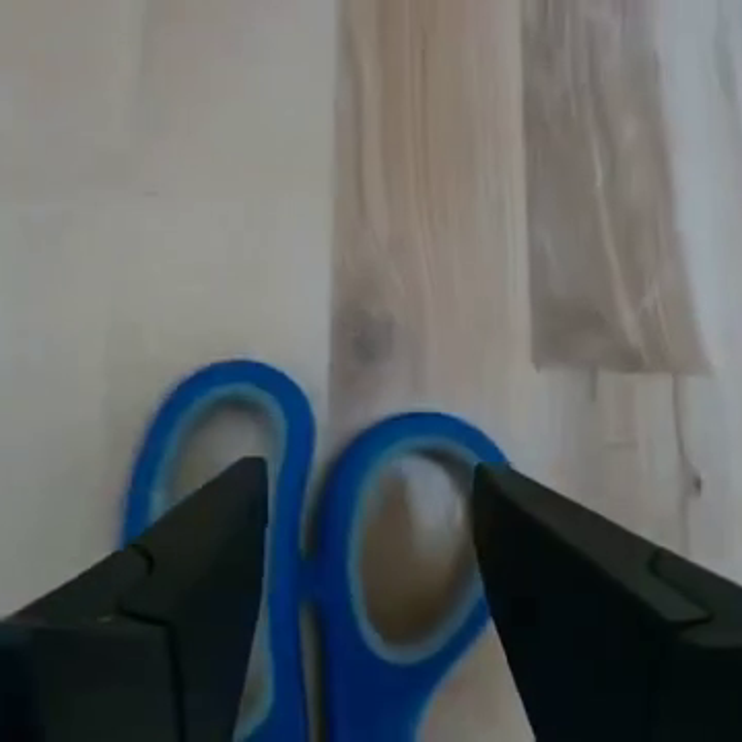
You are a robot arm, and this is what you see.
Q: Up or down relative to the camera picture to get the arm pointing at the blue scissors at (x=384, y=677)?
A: Down.
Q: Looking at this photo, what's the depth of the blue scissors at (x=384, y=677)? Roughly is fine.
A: 5in.
